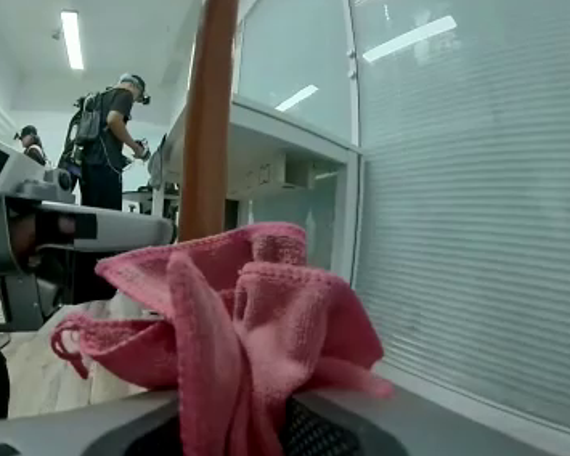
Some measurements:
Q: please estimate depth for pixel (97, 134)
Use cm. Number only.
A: 97.5
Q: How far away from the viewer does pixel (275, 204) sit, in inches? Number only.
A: 44.1
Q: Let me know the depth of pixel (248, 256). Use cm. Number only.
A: 11.0
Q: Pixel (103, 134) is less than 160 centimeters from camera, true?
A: yes
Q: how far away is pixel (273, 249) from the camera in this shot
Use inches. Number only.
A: 4.3
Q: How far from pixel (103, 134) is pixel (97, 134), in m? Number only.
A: 0.033
